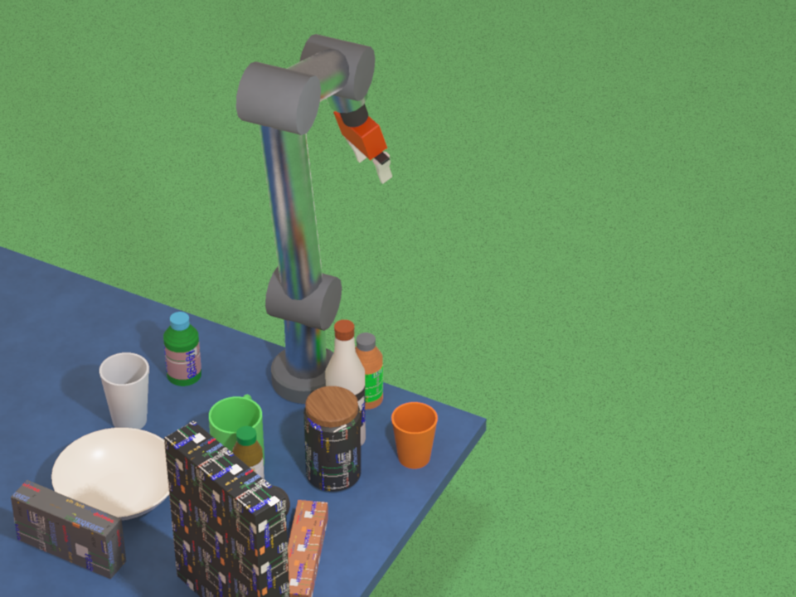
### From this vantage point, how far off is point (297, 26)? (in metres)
Approximately 5.61 metres.

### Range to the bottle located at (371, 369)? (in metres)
Approximately 3.34 metres.

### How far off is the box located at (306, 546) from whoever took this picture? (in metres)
Approximately 3.12 metres.

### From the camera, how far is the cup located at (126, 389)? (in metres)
Approximately 3.28 metres.

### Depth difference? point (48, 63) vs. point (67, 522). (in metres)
Approximately 2.39 metres.

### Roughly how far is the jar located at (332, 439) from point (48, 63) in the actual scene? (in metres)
Approximately 2.56 metres.

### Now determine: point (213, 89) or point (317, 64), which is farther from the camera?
Point (213, 89).

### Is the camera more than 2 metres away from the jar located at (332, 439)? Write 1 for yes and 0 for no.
1

